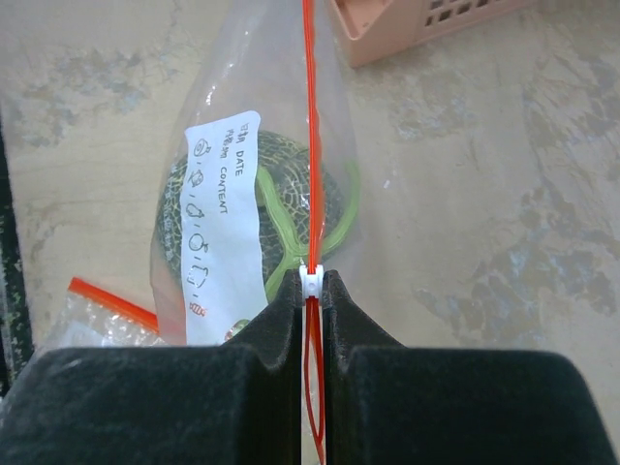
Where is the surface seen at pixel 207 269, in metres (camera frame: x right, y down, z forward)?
(-0.053, 0.016, 0.184)

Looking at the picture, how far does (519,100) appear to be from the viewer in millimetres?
379

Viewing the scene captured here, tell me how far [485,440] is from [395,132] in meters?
0.379

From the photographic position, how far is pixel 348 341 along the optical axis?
80 millimetres

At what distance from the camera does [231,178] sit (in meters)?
0.182

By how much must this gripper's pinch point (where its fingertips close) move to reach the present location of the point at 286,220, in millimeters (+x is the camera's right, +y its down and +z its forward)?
(-13, -24, 23)

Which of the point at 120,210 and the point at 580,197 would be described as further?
the point at 120,210

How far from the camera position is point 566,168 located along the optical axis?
36.0 cm

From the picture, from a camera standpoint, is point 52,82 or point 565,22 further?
point 52,82

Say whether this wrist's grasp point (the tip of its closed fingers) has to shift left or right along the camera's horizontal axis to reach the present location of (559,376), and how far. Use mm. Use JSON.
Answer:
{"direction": "right", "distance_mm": 22}

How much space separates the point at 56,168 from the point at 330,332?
44.1 centimetres

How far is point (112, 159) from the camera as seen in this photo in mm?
404

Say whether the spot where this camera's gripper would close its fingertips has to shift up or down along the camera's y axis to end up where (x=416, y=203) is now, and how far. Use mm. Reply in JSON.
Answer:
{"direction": "up", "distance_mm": 48}

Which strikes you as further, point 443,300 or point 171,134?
point 171,134

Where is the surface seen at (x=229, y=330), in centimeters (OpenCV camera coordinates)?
(-4.1, 4.4, 17.8)

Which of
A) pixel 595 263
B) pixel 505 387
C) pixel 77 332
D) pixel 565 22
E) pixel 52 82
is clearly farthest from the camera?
pixel 52 82

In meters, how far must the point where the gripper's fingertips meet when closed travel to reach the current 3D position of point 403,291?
0.216

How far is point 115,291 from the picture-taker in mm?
371

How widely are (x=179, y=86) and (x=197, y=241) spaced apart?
298mm

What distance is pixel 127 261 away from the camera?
1.237 ft

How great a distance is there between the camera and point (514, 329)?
33.2 centimetres

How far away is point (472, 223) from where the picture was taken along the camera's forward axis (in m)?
0.356

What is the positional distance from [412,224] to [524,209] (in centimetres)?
10.6

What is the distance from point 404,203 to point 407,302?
0.094 metres

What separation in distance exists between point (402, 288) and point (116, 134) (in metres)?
0.342

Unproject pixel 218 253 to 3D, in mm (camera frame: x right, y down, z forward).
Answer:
(-47, 8, 182)

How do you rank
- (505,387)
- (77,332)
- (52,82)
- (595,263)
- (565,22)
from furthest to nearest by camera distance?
(52,82), (565,22), (77,332), (595,263), (505,387)
